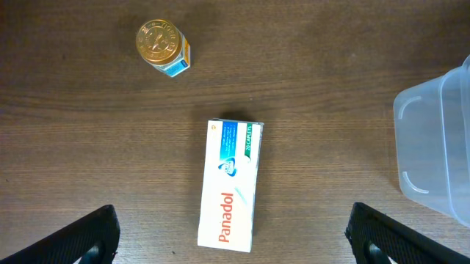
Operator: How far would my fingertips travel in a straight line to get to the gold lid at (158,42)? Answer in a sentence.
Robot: The fingertips are 6.8 inches from the gold lid at (158,42).
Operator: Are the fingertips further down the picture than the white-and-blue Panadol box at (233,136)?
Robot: Yes.
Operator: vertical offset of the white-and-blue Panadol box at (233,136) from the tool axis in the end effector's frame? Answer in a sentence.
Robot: In the gripper's frame, the vertical correction needed to align with the white-and-blue Panadol box at (233,136) is 1.1 inches down.
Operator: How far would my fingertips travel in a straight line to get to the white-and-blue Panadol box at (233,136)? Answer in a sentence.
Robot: The fingertips are 5.2 inches from the white-and-blue Panadol box at (233,136).
